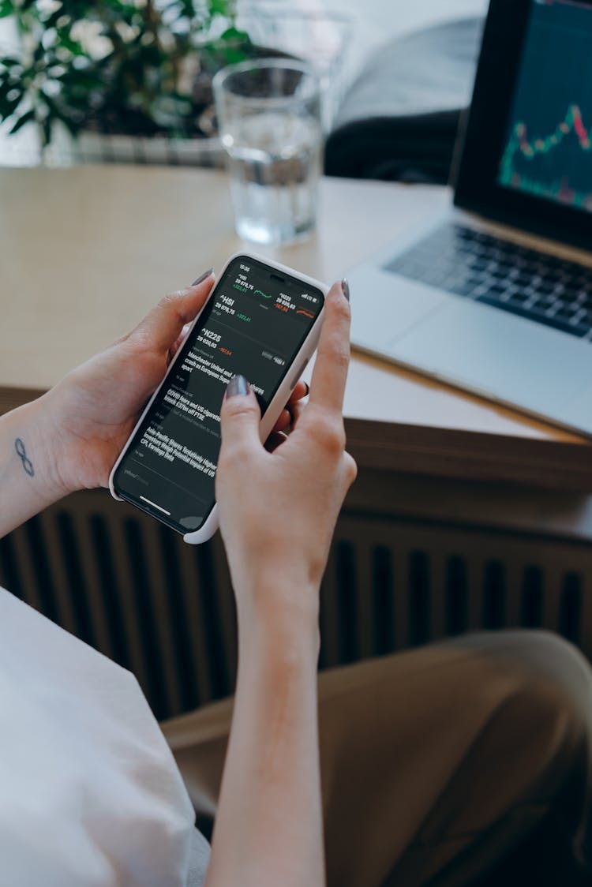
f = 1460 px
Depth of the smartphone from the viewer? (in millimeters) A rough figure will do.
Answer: 699 millimeters.
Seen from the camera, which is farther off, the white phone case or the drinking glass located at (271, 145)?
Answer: The drinking glass.
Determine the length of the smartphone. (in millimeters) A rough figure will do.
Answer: 134 millimeters.
